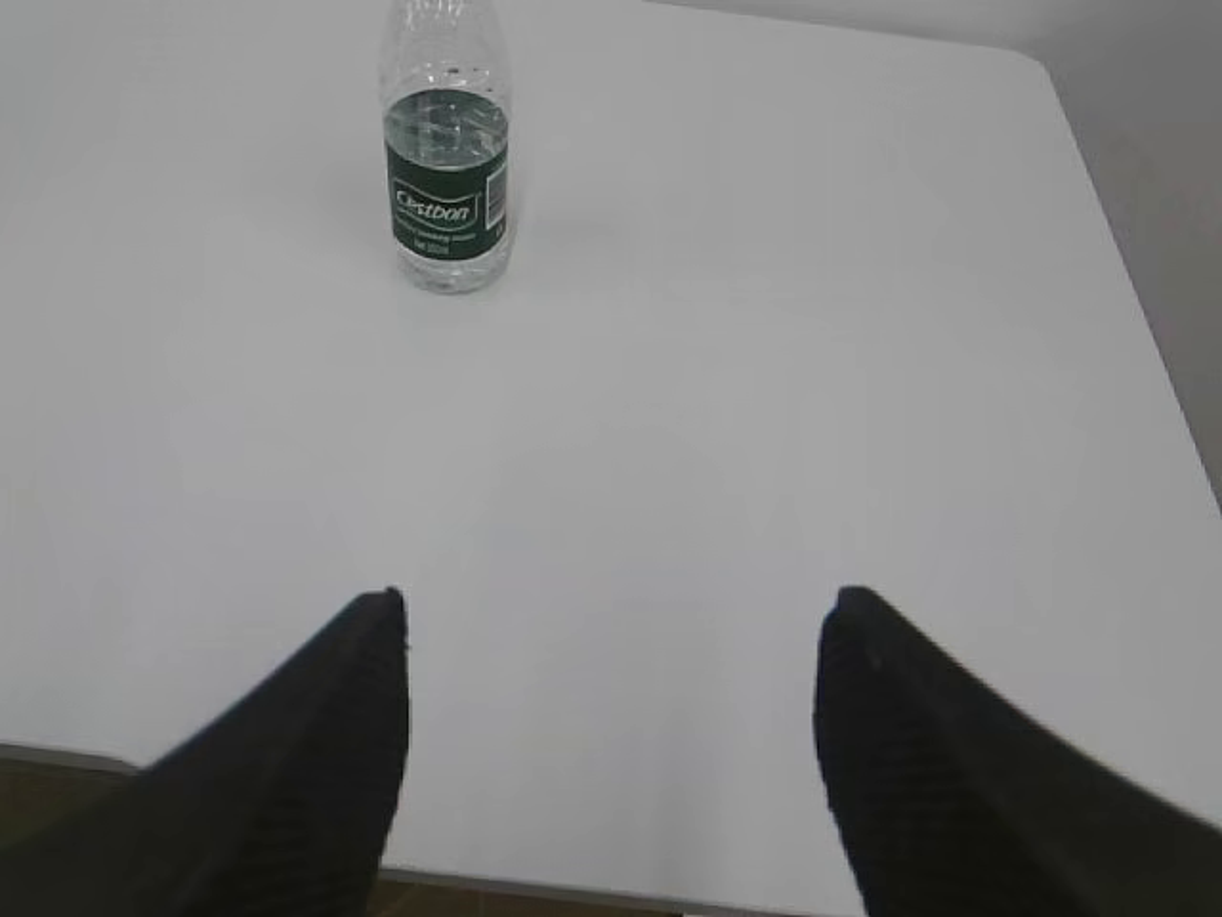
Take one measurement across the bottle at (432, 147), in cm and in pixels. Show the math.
Real span ~ 5.3 cm
Edge pixels: (386, 147), (506, 147)
Apparent span = 506 - 386 = 120 px
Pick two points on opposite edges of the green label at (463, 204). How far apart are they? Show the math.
Real span ~ 5.3 cm
Edge pixels: (392, 202), (505, 206)
Apparent span = sqrt((505 - 392)**2 + (206 - 202)**2) = 113 px
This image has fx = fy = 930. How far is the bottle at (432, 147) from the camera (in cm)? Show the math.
Distance from the camera = focal length * real span / apparent span = 930 * 5.3 / 120 = 41.1 cm
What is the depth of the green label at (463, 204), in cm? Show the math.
Distance from the camera = focal length * real span / apparent span = 930 * 5.3 / 113 = 43.6 cm
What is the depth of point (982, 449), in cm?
45.6
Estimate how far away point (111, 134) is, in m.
0.515
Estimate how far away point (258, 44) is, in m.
0.583
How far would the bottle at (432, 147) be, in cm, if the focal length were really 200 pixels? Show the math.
Distance from the camera = focal length * real span / apparent span = 200 * 5.3 / 120 = 8.8 cm
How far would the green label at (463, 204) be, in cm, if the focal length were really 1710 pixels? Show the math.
Distance from the camera = focal length * real span / apparent span = 1710 * 5.3 / 113 = 80.2 cm
